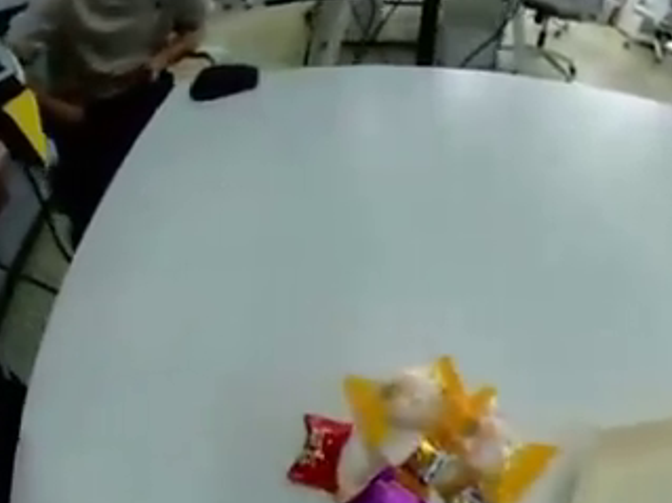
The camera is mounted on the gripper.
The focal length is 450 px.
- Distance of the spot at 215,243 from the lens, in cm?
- 38.3 cm, roughly.
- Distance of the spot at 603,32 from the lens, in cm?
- 329.2 cm, roughly.
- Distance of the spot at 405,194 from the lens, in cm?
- 41.1 cm, roughly.
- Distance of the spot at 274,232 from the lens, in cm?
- 38.6 cm, roughly.
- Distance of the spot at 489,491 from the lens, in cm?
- 21.3 cm, roughly.
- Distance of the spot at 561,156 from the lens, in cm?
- 45.8 cm, roughly.
